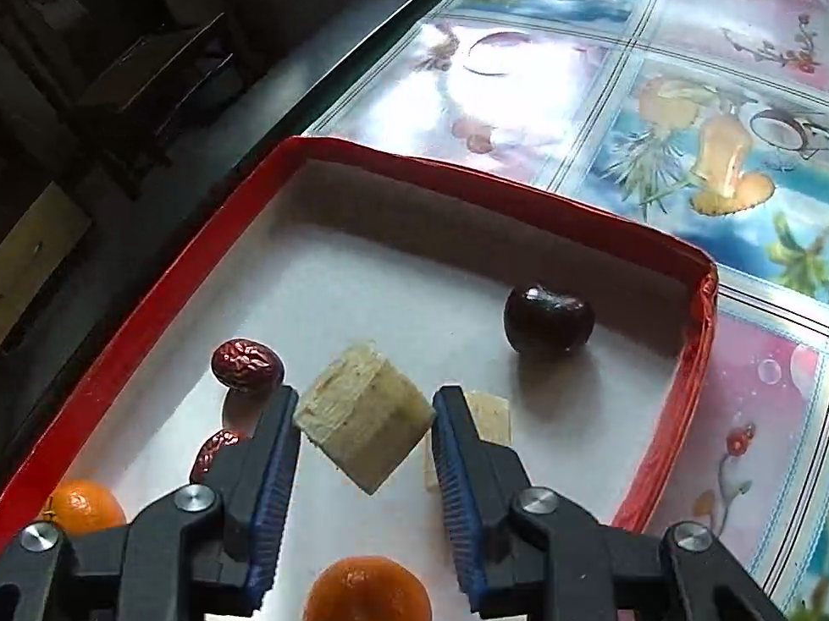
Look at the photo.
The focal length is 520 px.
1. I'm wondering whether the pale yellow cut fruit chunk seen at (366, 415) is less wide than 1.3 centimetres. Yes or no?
no
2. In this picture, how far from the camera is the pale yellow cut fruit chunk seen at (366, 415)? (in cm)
It's roughly 11.2 centimetres from the lens.
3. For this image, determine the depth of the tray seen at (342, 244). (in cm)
Close to 23.5 centimetres.
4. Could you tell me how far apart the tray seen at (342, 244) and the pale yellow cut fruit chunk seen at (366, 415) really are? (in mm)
I'd say 131 millimetres.
